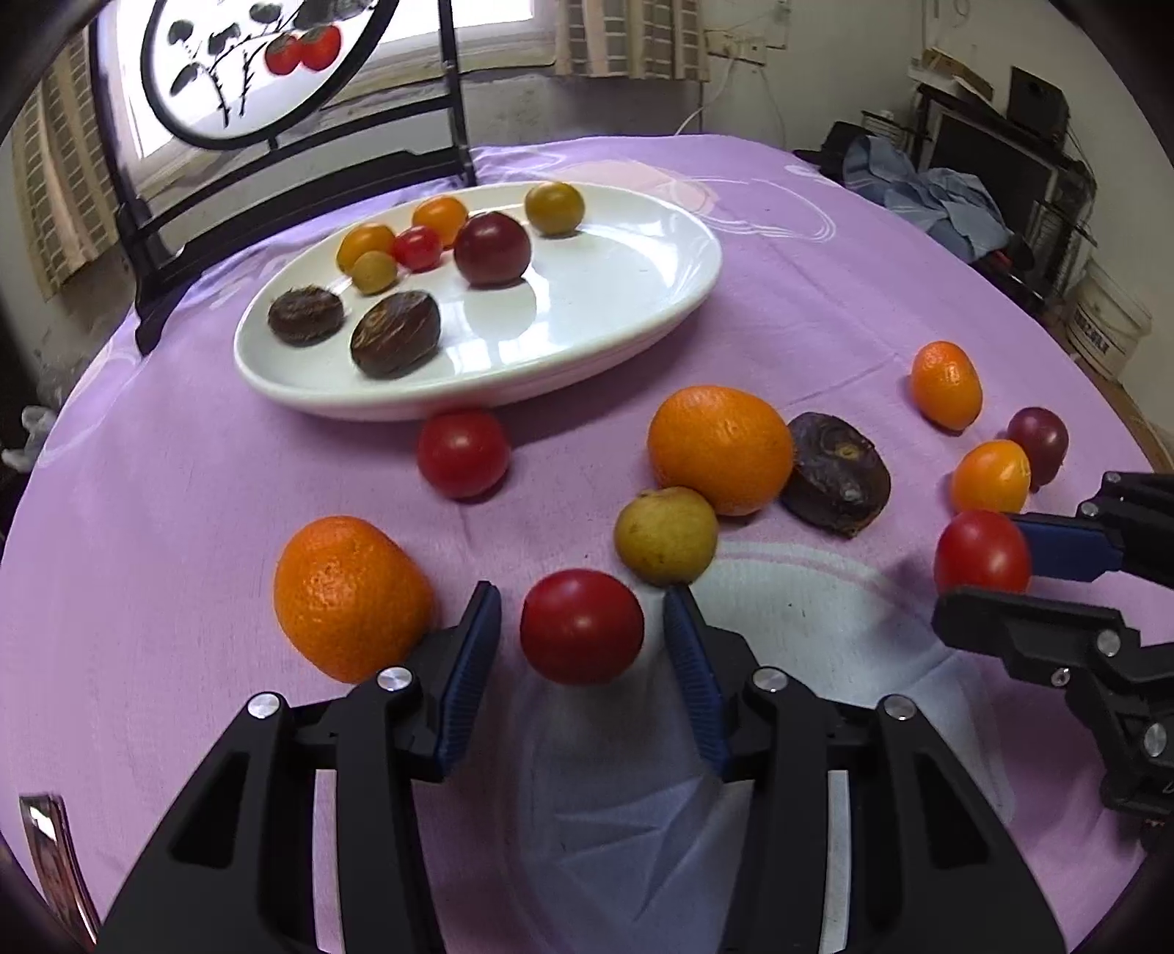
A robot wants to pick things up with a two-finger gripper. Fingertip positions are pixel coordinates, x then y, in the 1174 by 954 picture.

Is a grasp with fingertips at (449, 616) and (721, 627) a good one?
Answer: Yes

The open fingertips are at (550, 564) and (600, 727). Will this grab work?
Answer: Yes

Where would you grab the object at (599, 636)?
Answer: [[499, 656], [667, 628]]

